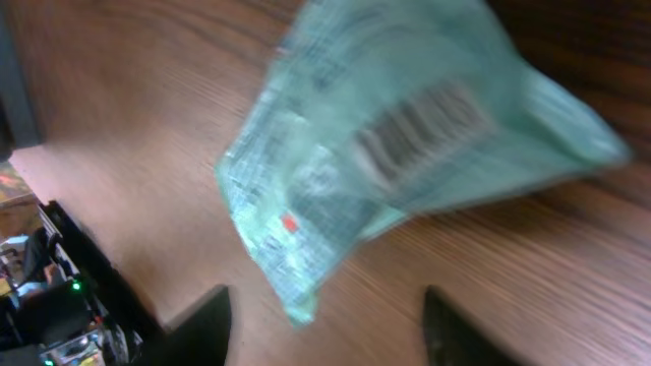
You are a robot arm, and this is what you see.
deeper object, pixel (587, 230) vs pixel (168, 242): pixel (168, 242)
depth of pixel (572, 84): 8 centimeters
pixel (442, 308) depth from viewpoint: 8 centimeters
depth reading for pixel (622, 60): 7 centimeters
